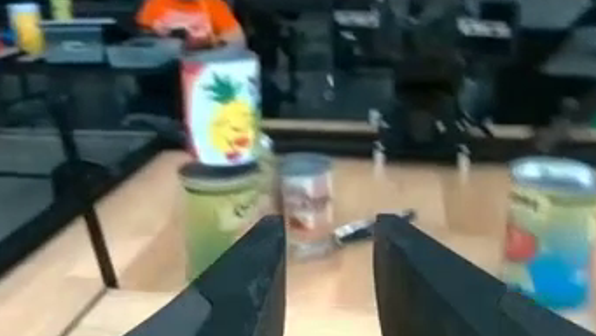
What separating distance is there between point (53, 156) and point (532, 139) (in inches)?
144.01

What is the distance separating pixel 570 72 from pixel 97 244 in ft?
3.005

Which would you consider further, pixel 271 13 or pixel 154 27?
pixel 271 13

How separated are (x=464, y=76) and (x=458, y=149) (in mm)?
175

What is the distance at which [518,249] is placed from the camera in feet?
1.403

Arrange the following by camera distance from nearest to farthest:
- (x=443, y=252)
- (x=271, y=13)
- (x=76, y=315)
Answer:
(x=443, y=252)
(x=76, y=315)
(x=271, y=13)

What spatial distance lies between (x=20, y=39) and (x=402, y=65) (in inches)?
92.75

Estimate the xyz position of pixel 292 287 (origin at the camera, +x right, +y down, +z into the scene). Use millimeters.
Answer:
(-5, 100, 482)

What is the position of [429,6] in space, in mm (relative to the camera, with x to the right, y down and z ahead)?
(133, -165, 572)

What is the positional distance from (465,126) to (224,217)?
438mm

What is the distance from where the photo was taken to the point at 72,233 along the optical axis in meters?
0.576

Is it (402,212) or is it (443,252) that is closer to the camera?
(443,252)

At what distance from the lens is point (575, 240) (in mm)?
410

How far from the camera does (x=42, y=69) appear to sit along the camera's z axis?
2.377 m

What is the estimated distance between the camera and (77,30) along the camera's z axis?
7.637ft

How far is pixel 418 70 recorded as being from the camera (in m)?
0.594

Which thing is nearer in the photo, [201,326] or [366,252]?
[201,326]

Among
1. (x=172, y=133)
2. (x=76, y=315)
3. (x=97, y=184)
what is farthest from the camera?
(x=172, y=133)

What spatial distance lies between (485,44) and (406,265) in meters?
0.538

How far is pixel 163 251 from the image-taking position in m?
0.543

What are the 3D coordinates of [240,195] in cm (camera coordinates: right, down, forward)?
(-4.6, 2.1, 45.0)

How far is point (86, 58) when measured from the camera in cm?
233.6

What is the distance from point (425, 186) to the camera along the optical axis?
0.699m
